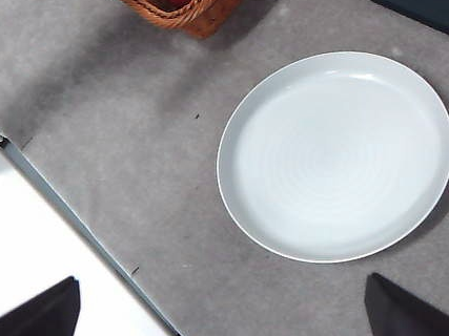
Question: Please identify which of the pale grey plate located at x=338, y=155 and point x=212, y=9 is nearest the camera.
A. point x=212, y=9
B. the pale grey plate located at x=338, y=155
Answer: B.

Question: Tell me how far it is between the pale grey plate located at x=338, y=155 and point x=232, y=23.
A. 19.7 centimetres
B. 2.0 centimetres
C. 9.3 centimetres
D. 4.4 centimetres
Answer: A.

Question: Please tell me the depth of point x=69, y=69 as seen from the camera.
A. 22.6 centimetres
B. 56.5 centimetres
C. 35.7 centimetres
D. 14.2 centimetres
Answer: B.

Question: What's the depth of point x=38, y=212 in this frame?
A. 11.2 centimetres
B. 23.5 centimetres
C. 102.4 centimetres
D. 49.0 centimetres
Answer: D.

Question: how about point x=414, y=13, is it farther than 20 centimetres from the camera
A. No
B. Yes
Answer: B.

